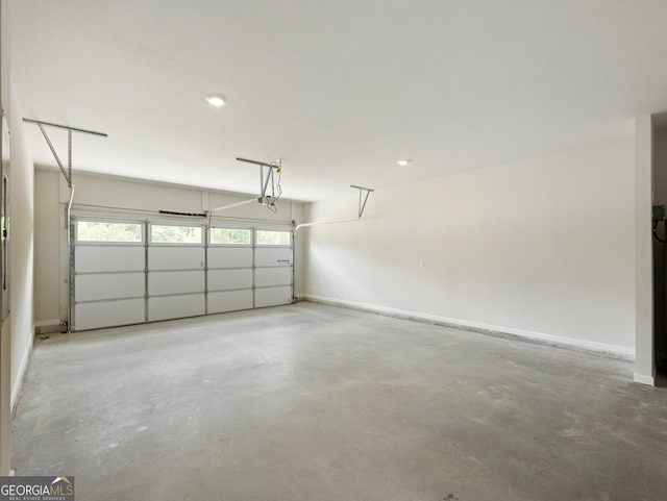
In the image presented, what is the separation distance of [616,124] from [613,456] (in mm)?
3228

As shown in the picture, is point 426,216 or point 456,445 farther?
point 426,216

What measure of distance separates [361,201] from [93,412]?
584cm

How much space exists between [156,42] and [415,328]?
5.15 m

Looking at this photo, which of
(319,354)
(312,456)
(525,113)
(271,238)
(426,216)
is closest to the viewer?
(312,456)

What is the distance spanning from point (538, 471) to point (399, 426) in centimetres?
89

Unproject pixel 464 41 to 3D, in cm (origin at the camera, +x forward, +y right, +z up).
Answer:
(207, 85, 137)

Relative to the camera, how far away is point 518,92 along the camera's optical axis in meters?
2.73

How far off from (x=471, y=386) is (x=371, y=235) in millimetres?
4324

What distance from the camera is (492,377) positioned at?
3.38 m

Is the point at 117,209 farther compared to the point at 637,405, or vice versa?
the point at 117,209

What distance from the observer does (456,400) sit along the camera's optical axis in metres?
2.86

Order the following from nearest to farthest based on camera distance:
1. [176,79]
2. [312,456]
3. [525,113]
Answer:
[312,456], [176,79], [525,113]

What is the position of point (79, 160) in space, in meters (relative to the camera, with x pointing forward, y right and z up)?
(4.77, -3.81, 1.35)

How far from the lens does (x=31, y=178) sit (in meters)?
4.62

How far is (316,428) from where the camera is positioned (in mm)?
2412

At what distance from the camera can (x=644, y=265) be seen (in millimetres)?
3111

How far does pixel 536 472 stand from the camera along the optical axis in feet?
6.32

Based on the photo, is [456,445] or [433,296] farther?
[433,296]

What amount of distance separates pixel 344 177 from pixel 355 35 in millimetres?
3809

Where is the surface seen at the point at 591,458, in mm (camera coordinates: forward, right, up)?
(2049, 1666, -1346)

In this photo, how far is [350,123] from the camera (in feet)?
11.1

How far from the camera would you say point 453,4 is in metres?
1.77
